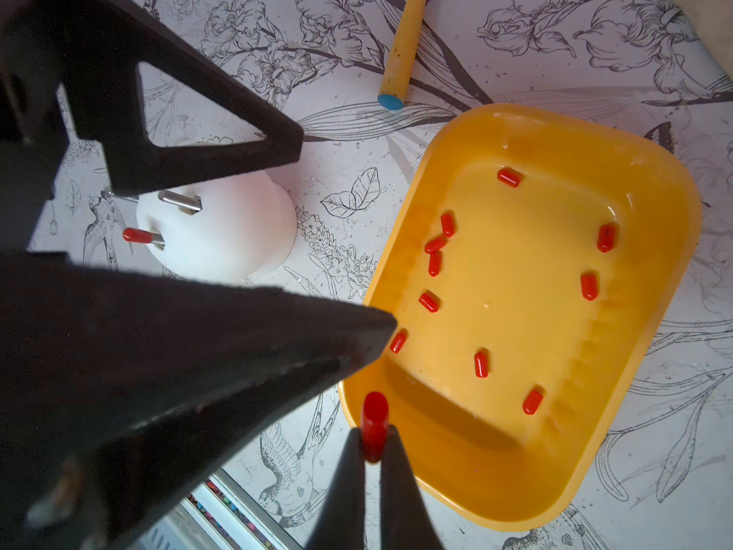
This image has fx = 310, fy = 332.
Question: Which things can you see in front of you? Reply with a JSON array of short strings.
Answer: ["yellow tray", "small red caps", "white dome with metal pins", "yellow stick with a blue end", "black gripper", "tablecloth with floral line drawings"]

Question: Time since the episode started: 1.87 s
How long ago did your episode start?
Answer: The episode started 1.87 s ago.

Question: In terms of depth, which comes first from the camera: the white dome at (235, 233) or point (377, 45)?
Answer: The white dome at (235, 233)

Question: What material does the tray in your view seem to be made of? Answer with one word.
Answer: Plastic

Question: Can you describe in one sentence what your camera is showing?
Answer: A black gripper holds a small red piece near a yellow tray with more red pieces scattered in it, beside a white dome with metal pins on a surface printed with floral line drawings.

